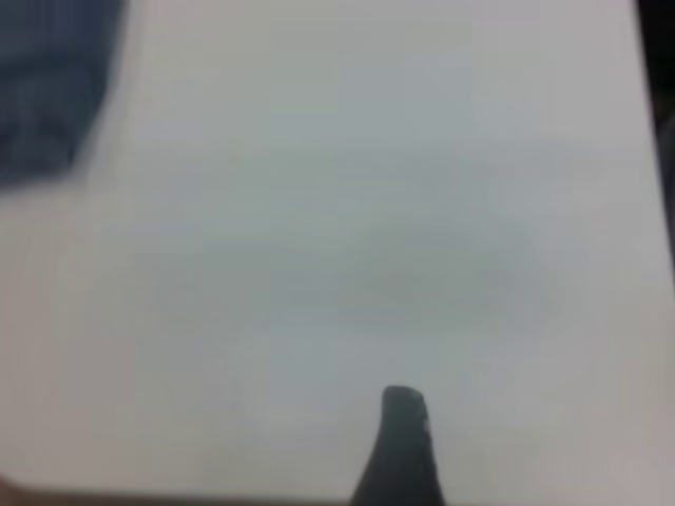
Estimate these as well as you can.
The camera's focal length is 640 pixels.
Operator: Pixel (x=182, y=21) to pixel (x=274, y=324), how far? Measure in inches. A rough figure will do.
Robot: It's about 10 inches.
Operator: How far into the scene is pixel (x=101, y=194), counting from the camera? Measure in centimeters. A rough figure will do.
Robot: It's about 45 centimeters away.
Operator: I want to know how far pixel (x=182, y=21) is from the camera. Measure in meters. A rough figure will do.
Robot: 0.50 meters, roughly.
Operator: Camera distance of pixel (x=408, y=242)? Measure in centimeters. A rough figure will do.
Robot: Roughly 42 centimeters.
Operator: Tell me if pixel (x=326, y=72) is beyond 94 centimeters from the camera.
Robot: No
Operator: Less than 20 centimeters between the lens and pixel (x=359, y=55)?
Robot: No
